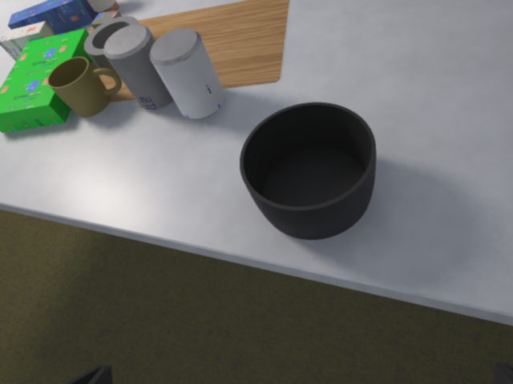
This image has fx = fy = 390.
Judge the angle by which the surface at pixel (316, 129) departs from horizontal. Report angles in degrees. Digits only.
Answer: 86
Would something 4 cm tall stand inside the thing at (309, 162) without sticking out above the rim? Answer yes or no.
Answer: Yes.
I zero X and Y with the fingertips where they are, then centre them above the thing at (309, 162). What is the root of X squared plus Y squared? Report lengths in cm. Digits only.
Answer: 25
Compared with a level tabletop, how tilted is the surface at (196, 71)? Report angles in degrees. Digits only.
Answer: 90
